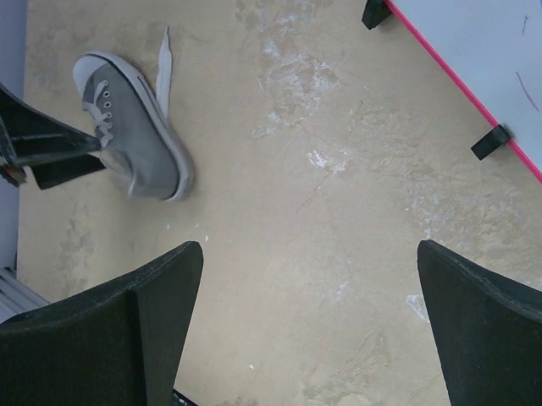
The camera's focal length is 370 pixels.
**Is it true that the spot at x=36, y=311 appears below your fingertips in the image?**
yes

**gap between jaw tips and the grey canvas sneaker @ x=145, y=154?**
34.7cm

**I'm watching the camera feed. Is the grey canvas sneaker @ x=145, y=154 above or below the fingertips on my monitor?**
above

